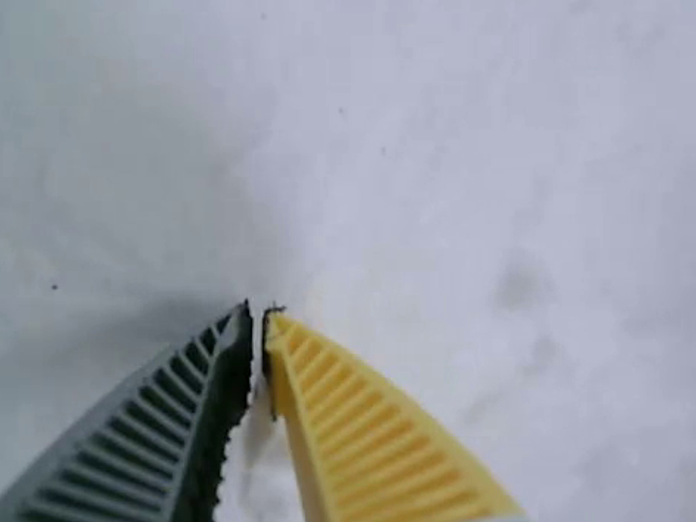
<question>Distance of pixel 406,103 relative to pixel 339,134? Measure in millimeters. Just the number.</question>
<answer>15</answer>
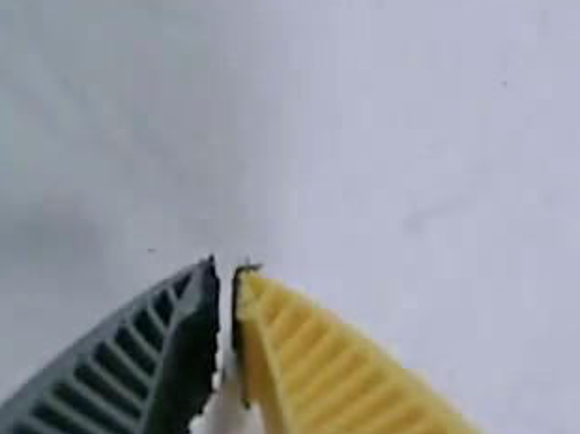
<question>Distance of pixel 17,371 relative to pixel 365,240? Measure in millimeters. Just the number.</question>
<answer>64</answer>
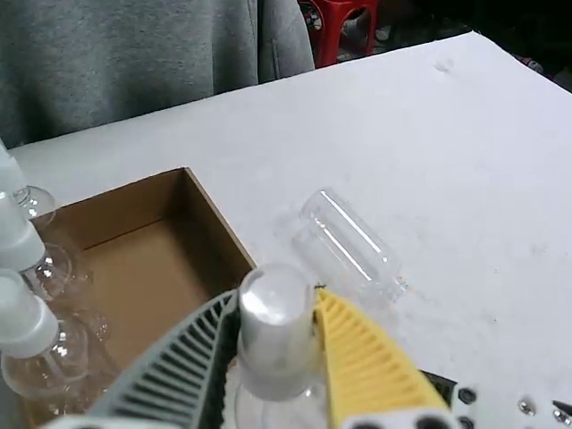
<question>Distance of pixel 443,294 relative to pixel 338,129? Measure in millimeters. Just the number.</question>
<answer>208</answer>
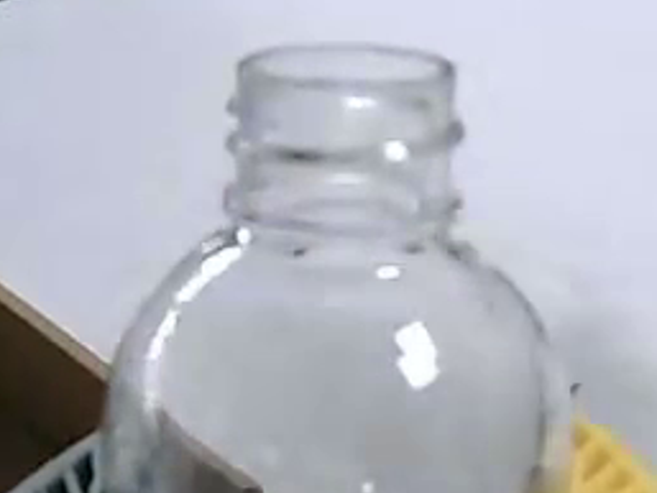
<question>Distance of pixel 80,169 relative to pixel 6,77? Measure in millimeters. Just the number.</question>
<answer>89</answer>
